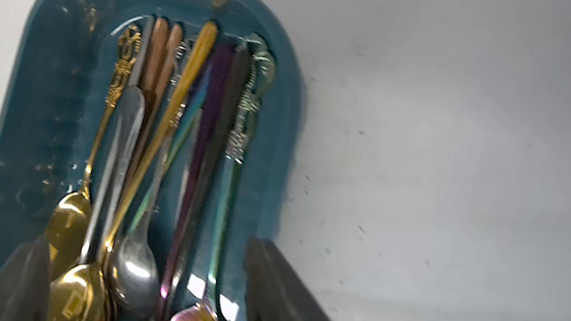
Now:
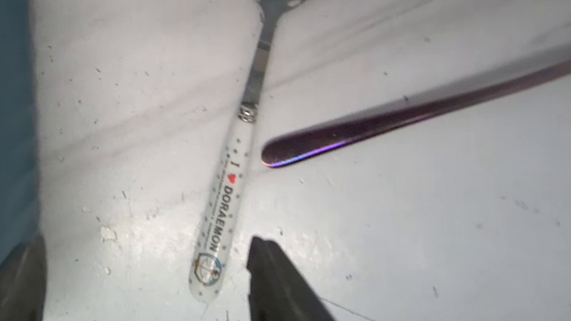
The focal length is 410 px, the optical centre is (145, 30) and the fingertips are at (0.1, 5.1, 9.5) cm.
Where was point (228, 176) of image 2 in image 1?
out of view
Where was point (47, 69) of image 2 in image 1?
[298, 199]
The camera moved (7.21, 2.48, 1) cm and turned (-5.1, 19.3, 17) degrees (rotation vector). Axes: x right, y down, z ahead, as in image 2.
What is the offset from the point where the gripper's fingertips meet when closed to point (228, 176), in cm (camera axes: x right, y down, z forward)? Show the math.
In image 1: out of view, so can't triangulate
Estimated depth ≈ 18.4 cm
Right of the camera ≈ 3.7 cm
Down from the camera ≈ 6.1 cm
Offset = (right, down, depth) - fingertips = (3.7, 6.1, 18.4) - (0.1, 5.1, 9.5) = (3.6, 1.0, 8.9) cm
Is that point where the fingertips would close? no
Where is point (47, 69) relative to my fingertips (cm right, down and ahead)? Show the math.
In image 1: (298, 199)
Lens distortion: small
With the camera's turn undone = (298, 199) rotated by (5.1, -19.3, -17) degrees = (186, 120)
Shift in x = 186 - 47 = 139 px
Pixels from centre = 186 - 145 = 41 px
Depth = (focal length · move right - pixels from centre · move ahead) / shift = (410 · 7.21 - 41 · 1) / 139 = (2956.1 - 41) / 139 = 2915.1 / 139 = 21.0 cm
Right of the camera = (x - centre x) · depth / focal length = (47 - 145) · 21.0 / 410 = -5.0 cm
Down from the camera = (y - centre y) · depth / focal length = (69 - 30) · 21.0 / 410 = 2.0 cm
Offset = (right, down, depth) - fingertips = (-5.0, 2.0, 21.0) - (0.1, 5.1, 9.5) = (-5.1, -3.1, 11.5) cm
Is that point where the fingertips would close? no
